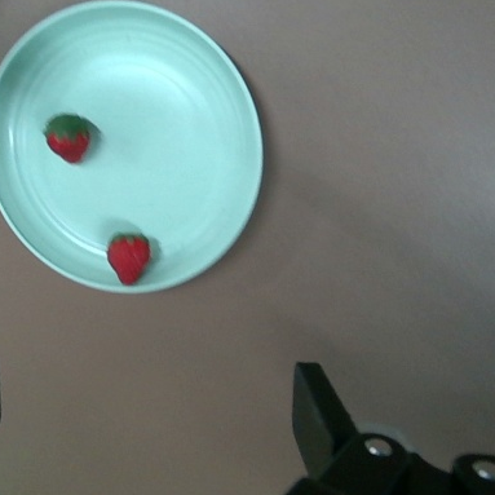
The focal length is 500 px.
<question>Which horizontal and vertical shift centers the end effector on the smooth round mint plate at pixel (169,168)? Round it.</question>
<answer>Right by 0.00 metres, up by 0.07 metres</answer>
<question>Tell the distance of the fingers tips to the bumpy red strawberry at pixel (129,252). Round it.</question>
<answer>0.19 metres</answer>
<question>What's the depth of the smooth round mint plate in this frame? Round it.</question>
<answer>0.36 metres</answer>
